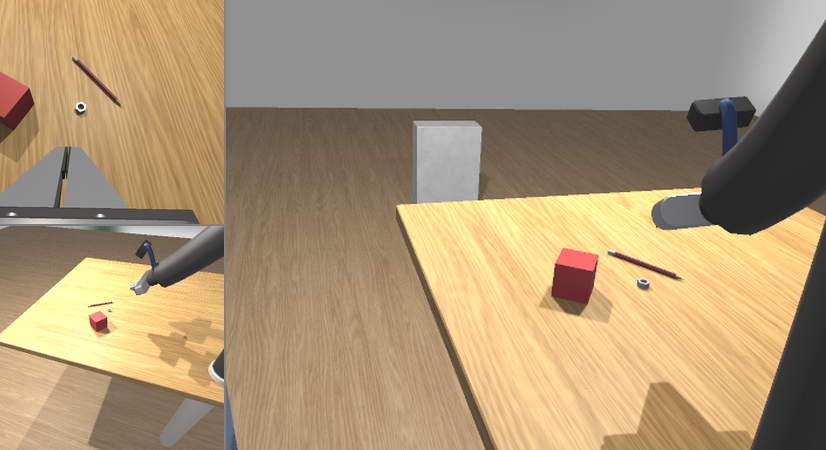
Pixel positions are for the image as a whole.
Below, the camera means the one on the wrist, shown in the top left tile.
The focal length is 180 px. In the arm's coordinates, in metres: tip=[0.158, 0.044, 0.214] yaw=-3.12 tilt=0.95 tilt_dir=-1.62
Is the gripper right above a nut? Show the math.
Nut: at (81, 105)
Where the gripper would land if lowered straight down: (65, 172)
Error right in the image: about 0.020 m
Error up in the image: about 0.105 m
Image right, in the arm's axes = (cos(yaw), sin(yaw)) = (cos(-3.12), sin(-3.12)) = (-1.000, -0.022)
Image up, in the arm's axes = (-sin(yaw), cos(yaw)) = (0.022, -1.000)
Move = error right * image right + error up * image up = 0.020 * (-1.000, -0.022) + 0.105 * (0.022, -1.000) = (-0.018, -0.105) m
Goal = tip + move = (0.158, 0.044) + (-0.018, -0.105) = (0.140, -0.061) m
Length of the move = sqrt((-0.018)^2 + (-0.105)^2) = 0.107 m
Lined up (within 0.02 m)? 0.107 >= 0.02, so no
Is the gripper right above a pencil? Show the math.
Pencil: at (96, 80)
Where the gripper would land if lowered straight down: (65, 172)
Error right in the image: about 0.045 m
Error up in the image: about 0.154 m
Image right, in the arm's axes = (cos(yaw), sin(yaw)) = (cos(-3.12), sin(-3.12)) = (-1.000, -0.022)
Image up, in the arm's axes = (-sin(yaw), cos(yaw)) = (0.022, -1.000)
Move = error right * image right + error up * image up = 0.045 * (-1.000, -0.022) + 0.154 * (0.022, -1.000) = (-0.042, -0.155) m
Goal = tip + move = (0.158, 0.044) + (-0.042, -0.155) = (0.116, -0.111) m
Length of the move = sqrt((-0.042)^2 + (-0.155)^2) = 0.161 m
Lined up (within 0.02 m)? 0.161 >= 0.02, so no
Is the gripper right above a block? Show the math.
Block: at (4, 100)
Where the gripper would land if lowered straight down: (65, 172)
Error right in the image: about -0.084 m
Error up in the image: about 0.082 m
Image right, in the arm's axes = (cos(yaw), sin(yaw)) = (cos(-3.12), sin(-3.12)) = (-1.000, -0.022)
Image up, in the arm's axes = (-sin(yaw), cos(yaw)) = (0.022, -1.000)
Move = error right * image right + error up * image up = -0.084 * (-1.000, -0.022) + 0.082 * (0.022, -1.000) = (0.086, -0.080) m
Goal = tip + move = (0.158, 0.044) + (0.086, -0.080) = (0.244, -0.036) m
Length of the move = sqrt(0.086^2 + (-0.080)^2) = 0.117 m
Lined up (within 0.02 m)? 0.117 >= 0.02, so no
